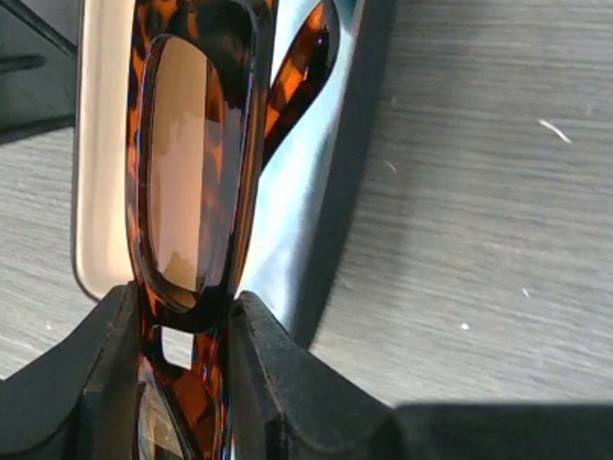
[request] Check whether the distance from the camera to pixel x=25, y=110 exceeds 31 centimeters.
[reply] no
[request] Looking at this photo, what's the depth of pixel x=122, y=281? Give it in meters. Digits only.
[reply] 0.231
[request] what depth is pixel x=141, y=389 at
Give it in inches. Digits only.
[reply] 5.1
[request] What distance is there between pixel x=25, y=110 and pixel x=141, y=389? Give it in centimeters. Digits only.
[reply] 12.0
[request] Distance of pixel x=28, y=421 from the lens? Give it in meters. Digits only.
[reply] 0.071
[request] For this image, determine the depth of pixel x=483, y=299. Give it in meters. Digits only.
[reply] 0.225
